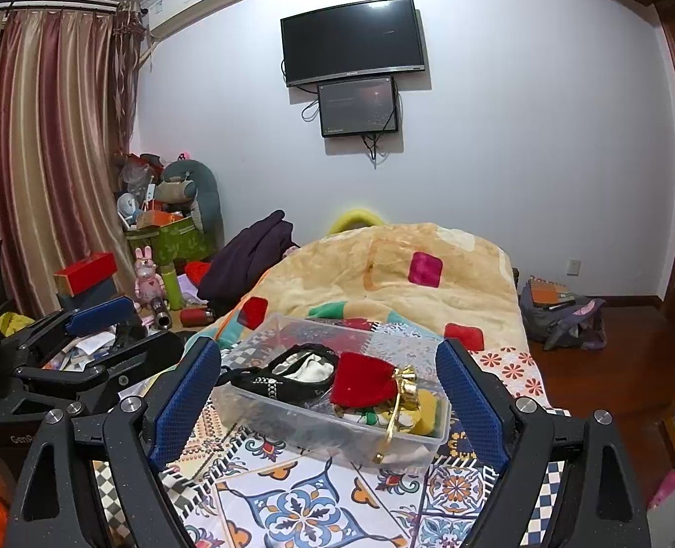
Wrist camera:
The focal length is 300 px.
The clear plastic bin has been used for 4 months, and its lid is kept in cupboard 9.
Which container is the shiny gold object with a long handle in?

The clear plastic bin

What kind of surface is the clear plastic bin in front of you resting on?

A patterned, tile-print cloth

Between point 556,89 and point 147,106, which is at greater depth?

Point 147,106.

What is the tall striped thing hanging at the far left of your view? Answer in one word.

Curtain

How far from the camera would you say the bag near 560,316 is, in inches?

Roughly 43.4in.

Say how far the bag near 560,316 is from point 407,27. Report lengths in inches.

Roughly 60.7in.

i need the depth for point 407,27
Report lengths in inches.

Roughly 42.5in.

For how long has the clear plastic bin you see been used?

The clear plastic bin has been used for 4 months.

